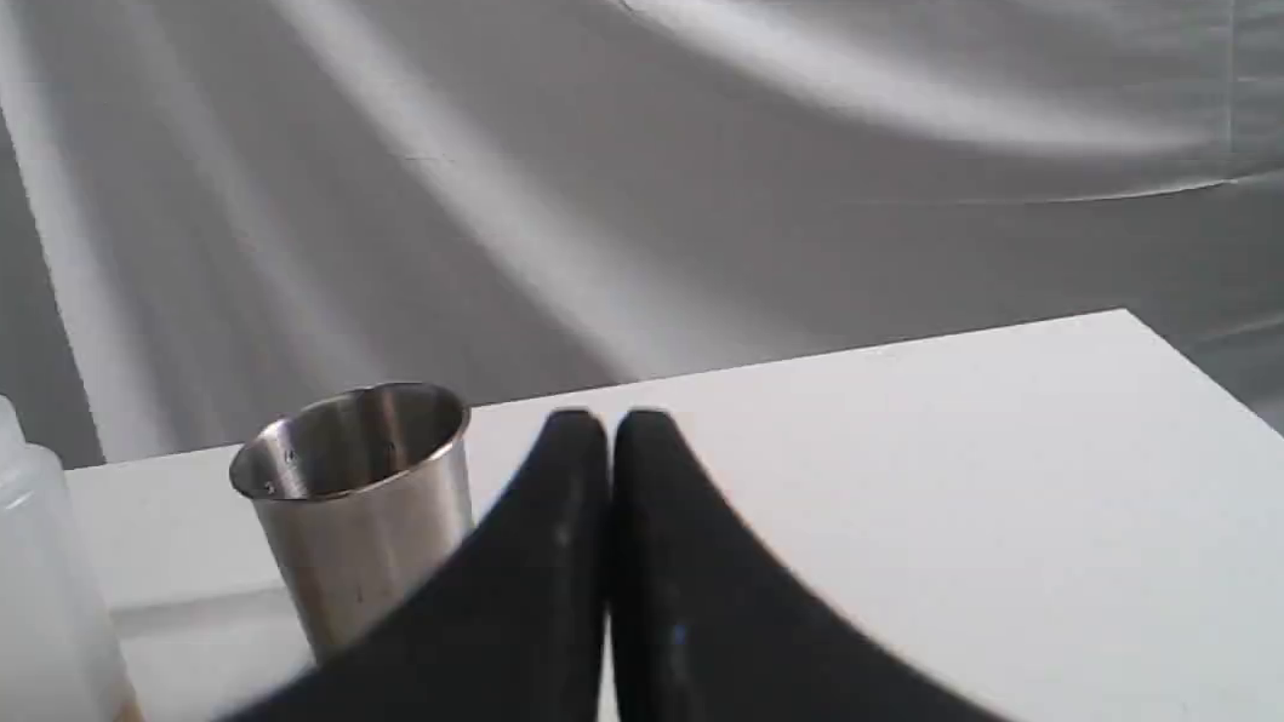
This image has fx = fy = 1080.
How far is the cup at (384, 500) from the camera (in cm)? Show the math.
True span: about 7.4 cm
Endpoints: (273, 553), (466, 461)
Apparent span = sqrt((466 - 273)^2 + (553 - 461)^2) = 214 px
Distance = focal length * true span / apparent span = 1080 * 7.4 / 214 = 37.3 cm
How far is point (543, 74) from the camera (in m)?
1.017
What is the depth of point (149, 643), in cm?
50.7
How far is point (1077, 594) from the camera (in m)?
0.449
